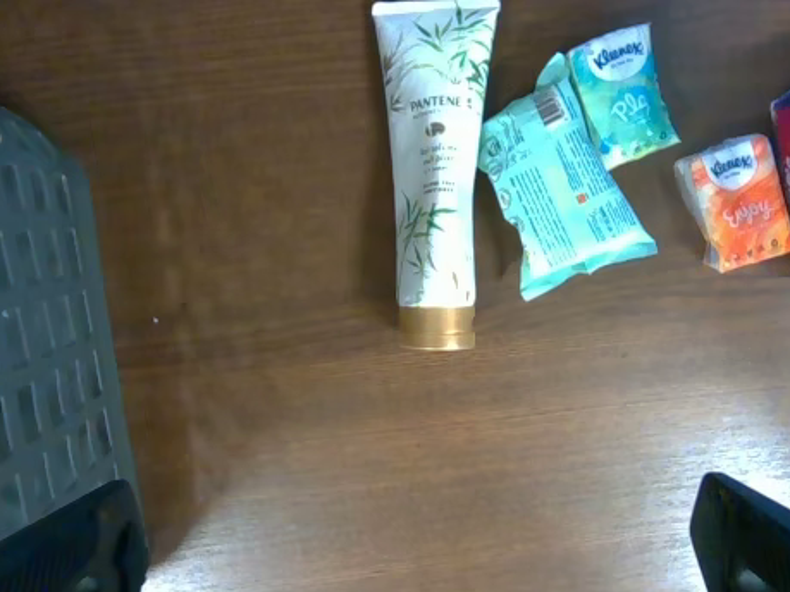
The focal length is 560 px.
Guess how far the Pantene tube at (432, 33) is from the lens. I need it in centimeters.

32.9cm.

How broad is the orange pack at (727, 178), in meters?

0.054m.

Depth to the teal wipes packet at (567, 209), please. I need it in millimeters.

328mm.

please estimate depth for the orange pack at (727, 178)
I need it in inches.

13.3in.

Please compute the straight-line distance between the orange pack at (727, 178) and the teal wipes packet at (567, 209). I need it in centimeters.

10.3cm.

